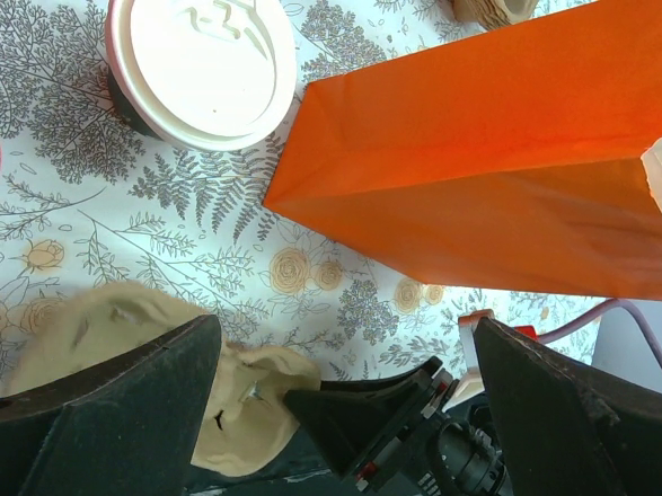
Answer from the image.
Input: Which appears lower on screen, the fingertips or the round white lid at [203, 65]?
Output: the fingertips
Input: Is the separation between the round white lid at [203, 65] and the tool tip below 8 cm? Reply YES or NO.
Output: NO
